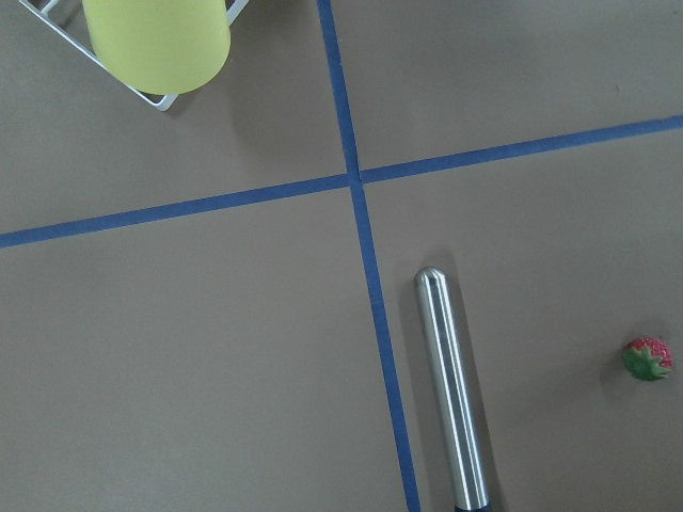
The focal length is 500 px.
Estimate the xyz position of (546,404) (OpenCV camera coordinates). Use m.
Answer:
(0.153, 0.109, 0.370)

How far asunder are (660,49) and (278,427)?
1.306 feet

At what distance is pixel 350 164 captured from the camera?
0.363 metres

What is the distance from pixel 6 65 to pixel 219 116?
156mm

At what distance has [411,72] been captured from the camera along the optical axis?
36.2 cm

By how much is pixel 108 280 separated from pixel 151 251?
1.46 inches

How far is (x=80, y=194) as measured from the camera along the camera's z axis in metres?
0.358

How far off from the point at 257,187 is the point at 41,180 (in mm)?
155

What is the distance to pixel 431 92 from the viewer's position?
1.192 feet

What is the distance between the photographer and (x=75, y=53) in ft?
1.165

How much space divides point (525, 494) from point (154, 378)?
28.8cm

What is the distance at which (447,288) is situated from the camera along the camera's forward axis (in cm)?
35.5

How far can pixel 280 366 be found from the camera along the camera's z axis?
1.193ft

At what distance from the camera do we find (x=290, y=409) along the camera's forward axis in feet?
1.196

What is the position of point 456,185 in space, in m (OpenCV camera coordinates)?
(0.084, -0.054, 0.365)

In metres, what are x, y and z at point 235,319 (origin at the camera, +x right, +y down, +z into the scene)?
(-0.078, 0.044, 0.362)

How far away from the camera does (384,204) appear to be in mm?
364

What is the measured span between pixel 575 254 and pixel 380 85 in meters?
0.190
